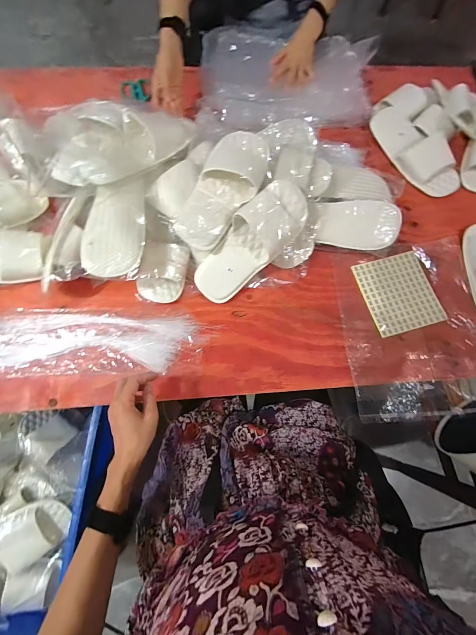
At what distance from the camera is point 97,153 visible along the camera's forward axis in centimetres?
55.2

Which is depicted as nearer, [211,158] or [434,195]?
[211,158]

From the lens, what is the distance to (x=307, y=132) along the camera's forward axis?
23.24 inches

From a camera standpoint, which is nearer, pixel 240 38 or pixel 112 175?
pixel 112 175

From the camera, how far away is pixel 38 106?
2.407ft

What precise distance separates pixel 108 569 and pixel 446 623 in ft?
1.125

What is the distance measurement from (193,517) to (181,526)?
0.020m

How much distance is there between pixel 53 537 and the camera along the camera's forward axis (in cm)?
61.3

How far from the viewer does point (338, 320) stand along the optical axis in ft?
2.031

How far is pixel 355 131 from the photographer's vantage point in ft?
2.627

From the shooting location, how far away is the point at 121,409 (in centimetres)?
41.8

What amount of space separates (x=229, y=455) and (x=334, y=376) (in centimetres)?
25.6

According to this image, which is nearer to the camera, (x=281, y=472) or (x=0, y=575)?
(x=281, y=472)

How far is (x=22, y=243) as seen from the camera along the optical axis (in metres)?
0.574

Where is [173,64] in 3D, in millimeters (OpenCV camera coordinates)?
(-148, -577, 669)

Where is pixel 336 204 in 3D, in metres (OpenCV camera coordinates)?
(0.207, -0.238, 0.615)

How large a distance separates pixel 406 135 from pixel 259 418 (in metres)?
0.798

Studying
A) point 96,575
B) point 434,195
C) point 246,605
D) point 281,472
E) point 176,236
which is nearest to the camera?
point 246,605

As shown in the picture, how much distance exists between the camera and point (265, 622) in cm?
18.7

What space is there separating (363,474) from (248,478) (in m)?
0.285

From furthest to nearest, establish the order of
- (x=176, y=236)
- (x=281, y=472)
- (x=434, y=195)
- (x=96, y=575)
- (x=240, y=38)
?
(x=240, y=38) > (x=434, y=195) > (x=176, y=236) > (x=281, y=472) > (x=96, y=575)

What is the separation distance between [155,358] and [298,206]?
411 millimetres

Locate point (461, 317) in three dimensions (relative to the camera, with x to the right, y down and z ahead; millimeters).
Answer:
(474, 0, 620)
